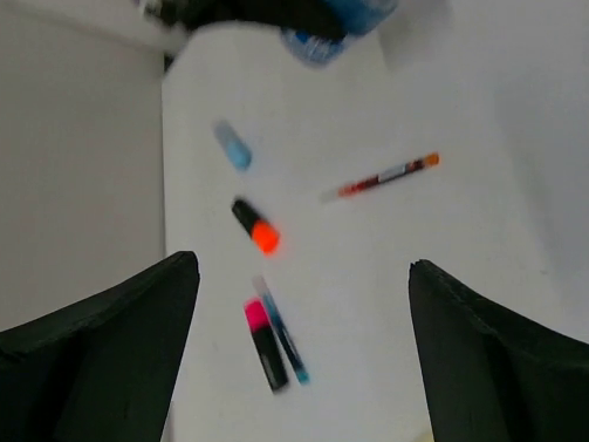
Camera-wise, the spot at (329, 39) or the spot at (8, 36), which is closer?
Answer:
The spot at (329, 39)
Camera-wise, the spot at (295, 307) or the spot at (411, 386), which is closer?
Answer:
The spot at (411, 386)
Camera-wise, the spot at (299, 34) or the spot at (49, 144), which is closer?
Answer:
The spot at (299, 34)
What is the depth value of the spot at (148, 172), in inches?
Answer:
Roughly 32 in
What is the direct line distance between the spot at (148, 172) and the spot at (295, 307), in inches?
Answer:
Roughly 18 in
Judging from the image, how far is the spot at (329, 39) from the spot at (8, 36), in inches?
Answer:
Roughly 26 in
